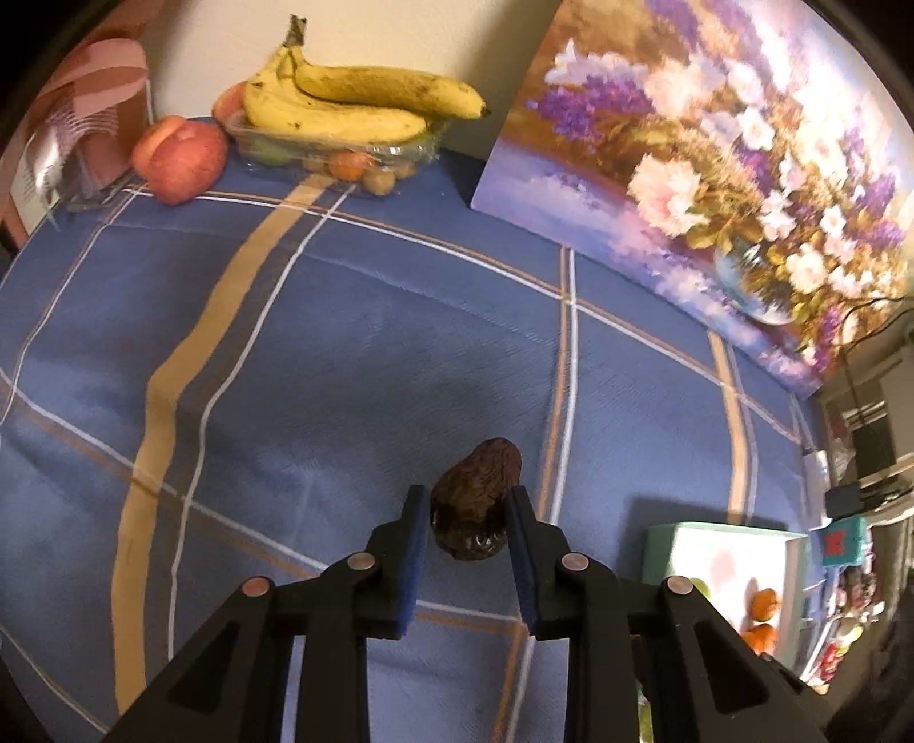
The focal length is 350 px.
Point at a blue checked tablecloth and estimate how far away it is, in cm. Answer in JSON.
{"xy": [343, 355], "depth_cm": 18.9}
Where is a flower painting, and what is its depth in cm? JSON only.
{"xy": [714, 171], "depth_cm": 18.8}
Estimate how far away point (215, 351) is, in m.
0.17
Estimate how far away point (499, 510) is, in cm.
12.0
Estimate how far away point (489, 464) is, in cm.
13.0
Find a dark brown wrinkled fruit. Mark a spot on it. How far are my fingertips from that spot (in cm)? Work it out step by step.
Where the fingertips would meet: at (461, 493), depth ≈ 13.1 cm
Dark brown wrinkled fruit: at (476, 505), depth ≈ 11.7 cm
Forward = object depth − fingertip depth = 11.7 − 13.1 = -1.4 cm
Right of the fingertips ≈ 0.5 cm
Down from the fingertips ≈ 0.1 cm
Straight-line distance = √(forward² + right² + down²) = √((-1.4)² + 0.5² + 0.1²) = 1.5 cm
